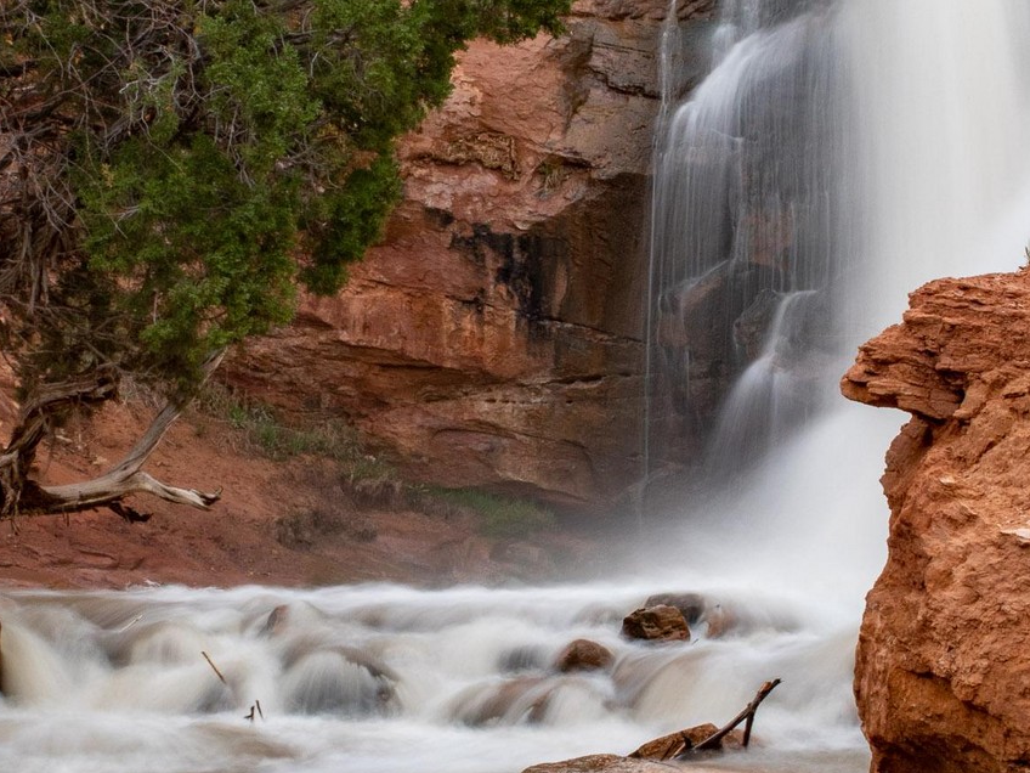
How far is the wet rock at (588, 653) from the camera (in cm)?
960.9
